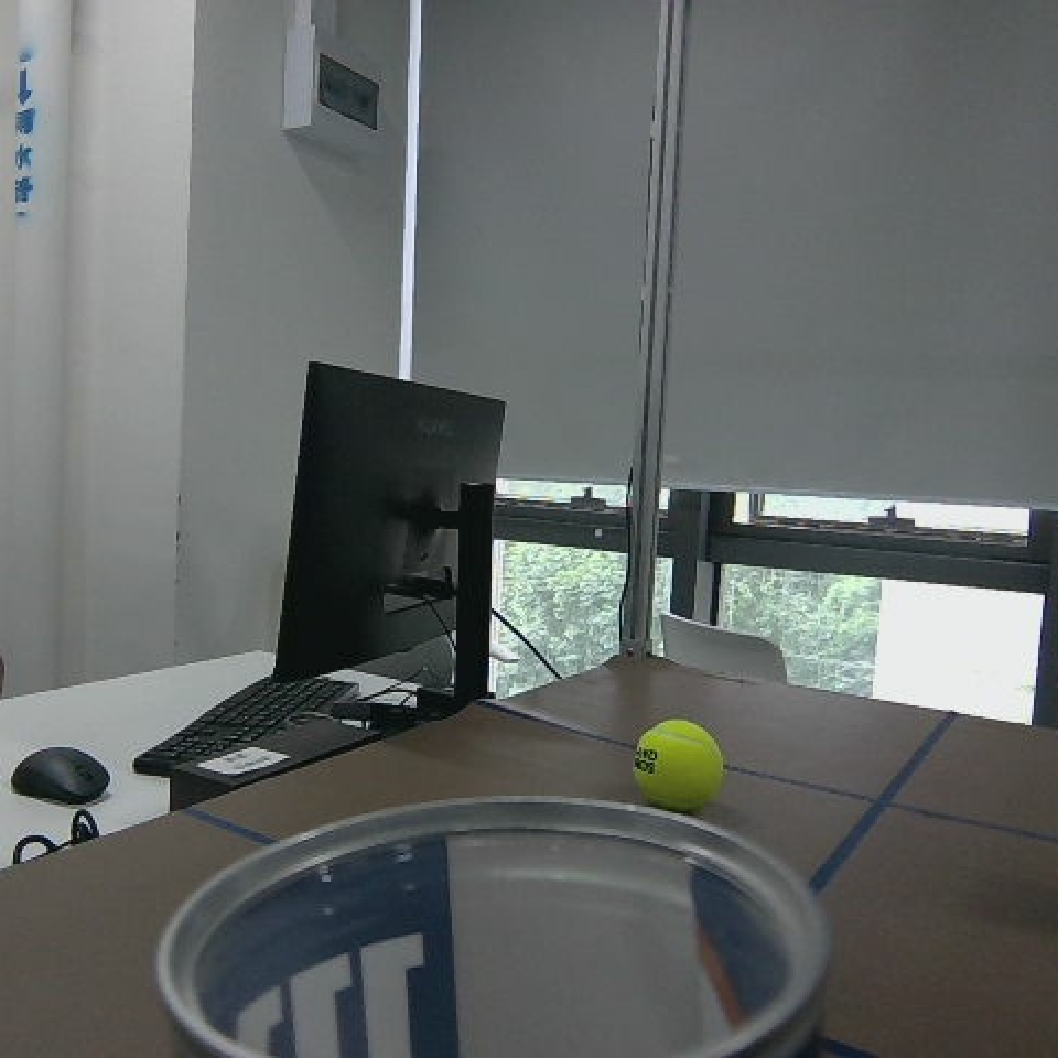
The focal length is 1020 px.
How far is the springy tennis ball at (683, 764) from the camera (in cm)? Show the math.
Real size ≈ 6.6 cm
Endpoints: (633, 764), (721, 764)
Apparent size = 721 − 633 = 88 px
Depth = focal length × real size / apparent size = 1020 × 6.6 / 88 = 76.5 cm
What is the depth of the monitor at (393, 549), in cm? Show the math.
Real size ≈ 31.3 cm
Endpoints: (382, 655), (413, 381)
Apparent size = √((413 − 382)² + (655 − 381)²) = 276 px
Depth = focal length × real size / apparent size = 1020 × 31.3 / 276 = 115.7 cm
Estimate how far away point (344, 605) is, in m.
1.073
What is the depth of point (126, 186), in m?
2.377
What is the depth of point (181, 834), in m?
0.691
